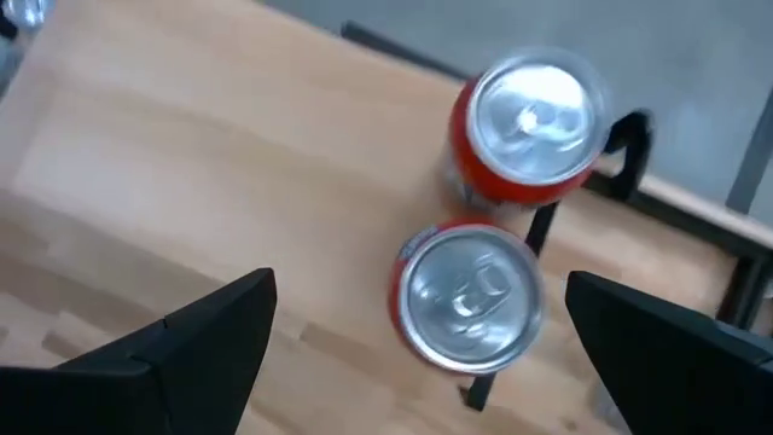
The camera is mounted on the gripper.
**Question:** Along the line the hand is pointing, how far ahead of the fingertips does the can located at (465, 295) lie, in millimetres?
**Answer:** 30 millimetres

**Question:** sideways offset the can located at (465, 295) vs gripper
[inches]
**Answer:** 0.6 inches right

